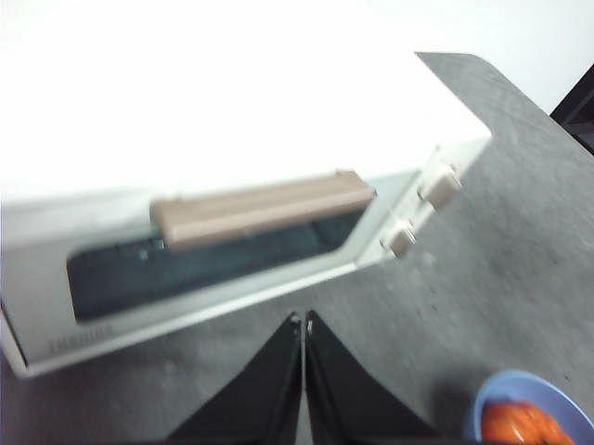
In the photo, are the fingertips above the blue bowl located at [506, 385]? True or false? True.
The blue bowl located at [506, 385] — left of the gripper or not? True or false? False.
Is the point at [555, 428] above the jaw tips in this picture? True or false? False.
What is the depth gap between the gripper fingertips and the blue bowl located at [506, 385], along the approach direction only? About 212 mm.
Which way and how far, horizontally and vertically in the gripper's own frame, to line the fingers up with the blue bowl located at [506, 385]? Right 187 mm, down 209 mm.
